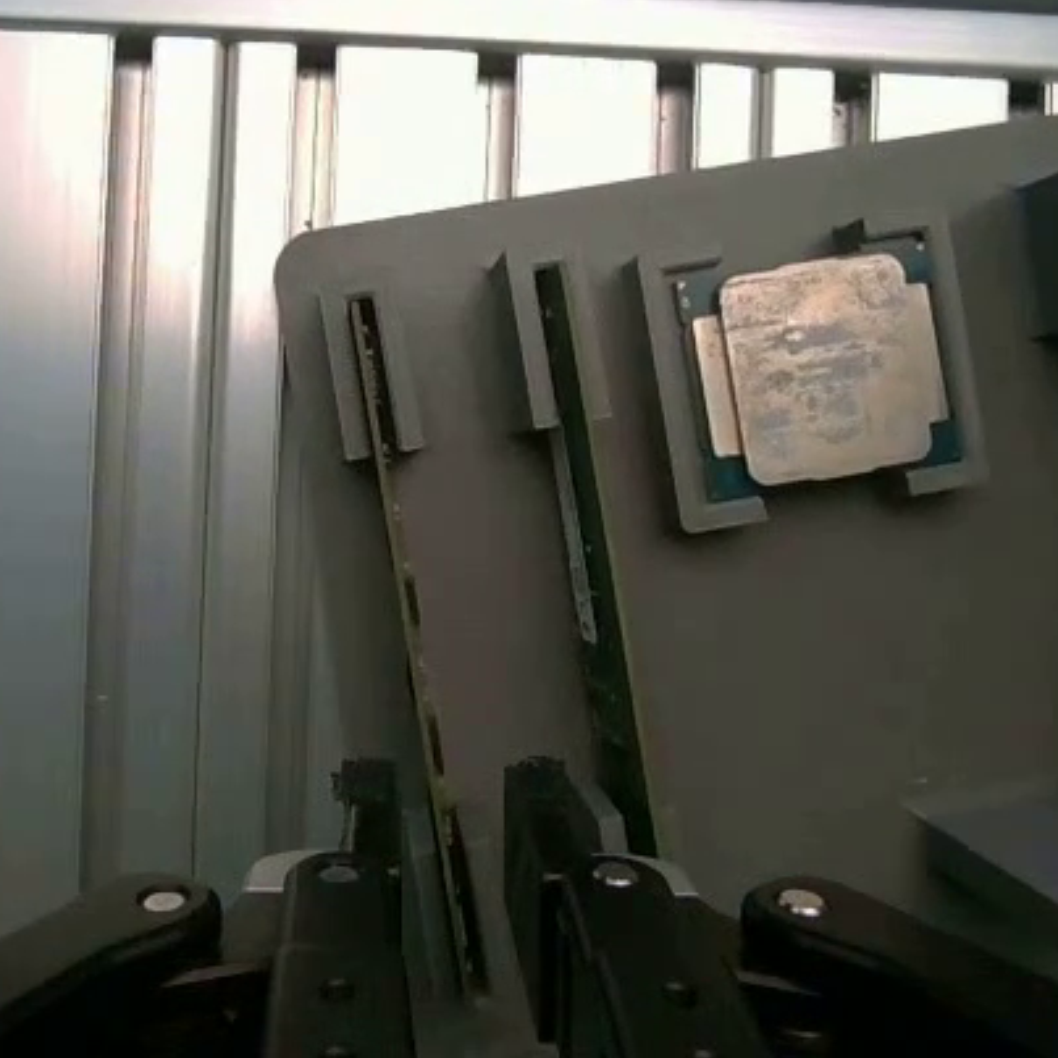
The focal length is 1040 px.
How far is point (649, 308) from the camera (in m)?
0.209
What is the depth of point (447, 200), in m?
0.226
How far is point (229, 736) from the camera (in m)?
0.222
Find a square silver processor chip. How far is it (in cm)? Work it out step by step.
Location: (833, 358)
Endpoints: (816, 261), (851, 473)
Size in the image = √((851 − 816)² + (473 − 261)²) = 215 px
Physical size ≈ 4.3 cm
Depth = focal length × physical size / size in the image = 1040 × 4.3 / 215 = 20.8 cm
